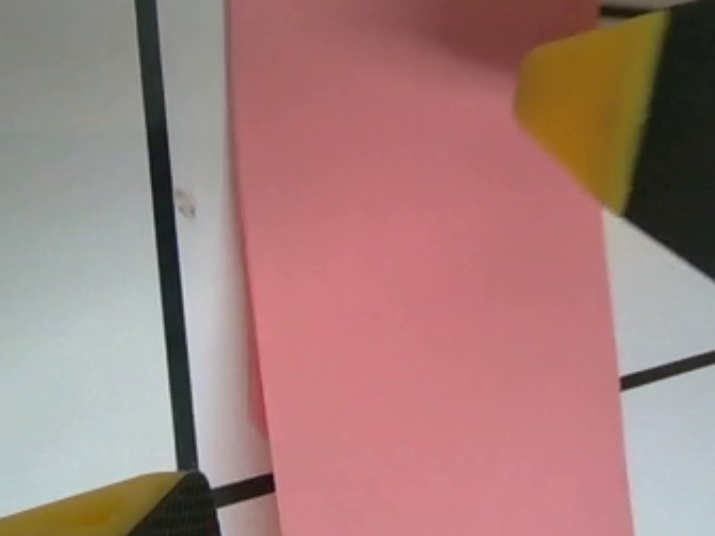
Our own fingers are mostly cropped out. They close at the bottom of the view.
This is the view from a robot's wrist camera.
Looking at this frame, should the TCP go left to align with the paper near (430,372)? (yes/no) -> yes
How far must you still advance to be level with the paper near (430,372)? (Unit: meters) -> 0.084 meters
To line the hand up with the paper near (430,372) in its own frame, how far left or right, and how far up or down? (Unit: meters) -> left by 0.013 meters and down by 0.045 meters
